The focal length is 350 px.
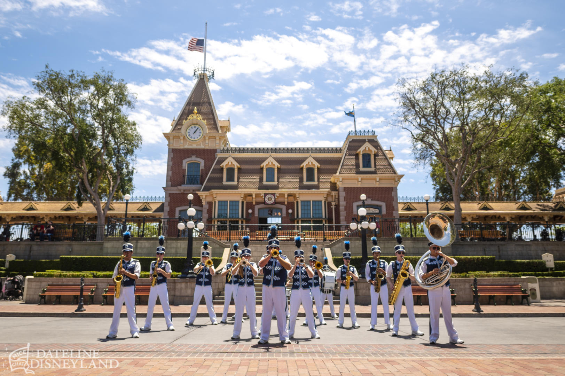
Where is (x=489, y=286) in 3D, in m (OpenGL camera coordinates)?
(8.69, -4.12, -14.73)

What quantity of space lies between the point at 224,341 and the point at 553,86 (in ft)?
118

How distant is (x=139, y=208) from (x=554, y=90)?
38.1m

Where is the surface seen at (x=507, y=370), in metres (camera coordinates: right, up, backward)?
(3.34, -2.71, -5.20)

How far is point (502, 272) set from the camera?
650 inches

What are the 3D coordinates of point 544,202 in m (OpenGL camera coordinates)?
(24.54, -1.35, -32.84)

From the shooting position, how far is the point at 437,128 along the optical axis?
26.4 meters

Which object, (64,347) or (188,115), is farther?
(188,115)

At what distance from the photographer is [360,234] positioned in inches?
863

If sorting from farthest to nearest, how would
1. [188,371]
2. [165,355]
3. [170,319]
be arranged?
[170,319] → [165,355] → [188,371]

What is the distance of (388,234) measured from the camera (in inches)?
930

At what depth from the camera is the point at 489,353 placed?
6.40 m

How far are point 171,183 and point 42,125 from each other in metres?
10.4

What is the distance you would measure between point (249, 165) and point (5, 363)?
25.6 meters

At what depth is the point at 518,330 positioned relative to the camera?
8930 millimetres

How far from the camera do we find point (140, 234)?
22.8 meters

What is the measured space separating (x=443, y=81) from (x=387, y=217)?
10.6 meters

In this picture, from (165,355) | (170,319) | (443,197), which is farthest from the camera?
(443,197)

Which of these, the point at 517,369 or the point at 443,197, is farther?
the point at 443,197

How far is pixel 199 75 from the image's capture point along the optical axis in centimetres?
3419

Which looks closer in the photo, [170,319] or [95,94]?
[170,319]

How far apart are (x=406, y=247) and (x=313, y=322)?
1331 cm

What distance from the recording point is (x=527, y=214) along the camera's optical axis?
96.7 ft
